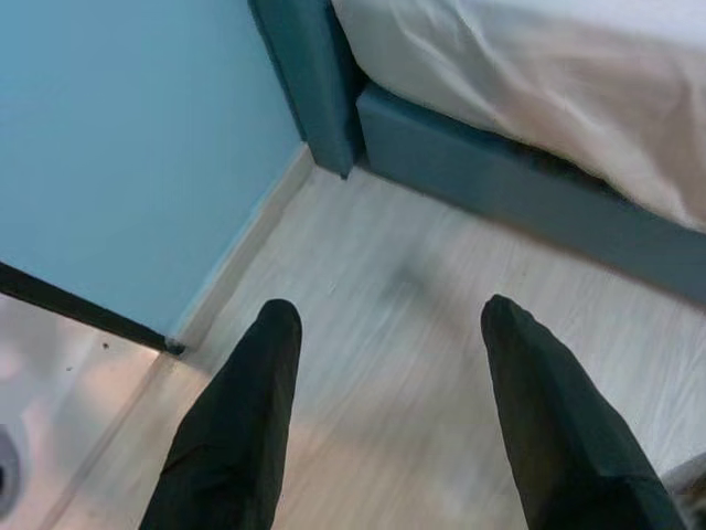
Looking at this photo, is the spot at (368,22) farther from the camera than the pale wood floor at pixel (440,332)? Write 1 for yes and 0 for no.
0
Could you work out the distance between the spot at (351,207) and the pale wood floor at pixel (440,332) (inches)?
~11.3 in
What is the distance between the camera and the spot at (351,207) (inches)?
~33.1 in
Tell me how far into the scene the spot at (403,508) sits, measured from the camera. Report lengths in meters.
~0.635 m
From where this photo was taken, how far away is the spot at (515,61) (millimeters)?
~431 mm
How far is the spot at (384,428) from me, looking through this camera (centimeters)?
~67.9 cm
